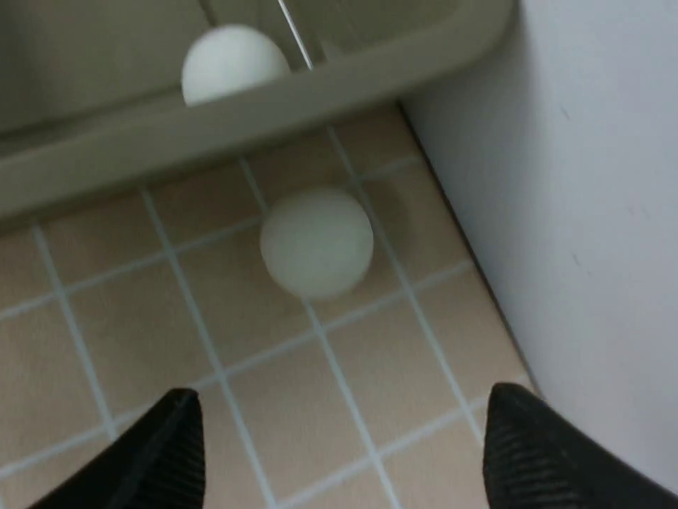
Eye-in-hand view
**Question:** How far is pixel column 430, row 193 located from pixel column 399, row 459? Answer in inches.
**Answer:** 4.0in

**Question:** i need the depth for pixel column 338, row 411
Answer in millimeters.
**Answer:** 221mm

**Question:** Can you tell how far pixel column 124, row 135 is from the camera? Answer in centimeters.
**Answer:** 14.1cm

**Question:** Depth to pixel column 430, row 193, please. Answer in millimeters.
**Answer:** 257mm

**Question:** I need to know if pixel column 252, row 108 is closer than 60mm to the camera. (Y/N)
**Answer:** N

